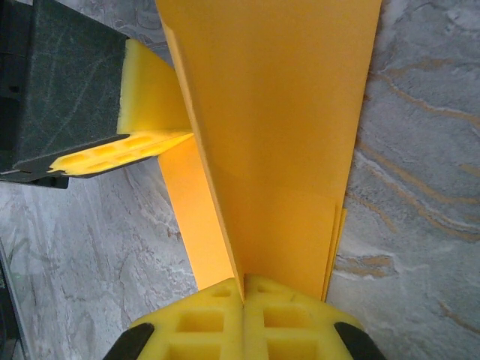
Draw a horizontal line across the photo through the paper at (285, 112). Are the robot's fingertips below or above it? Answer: The robot's fingertips appear below the paper at (285, 112) in the photo.
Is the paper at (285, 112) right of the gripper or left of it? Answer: Should be right.
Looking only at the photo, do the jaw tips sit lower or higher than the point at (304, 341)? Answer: The jaw tips are higher in the photo.
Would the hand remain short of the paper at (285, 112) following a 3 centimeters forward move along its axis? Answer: no
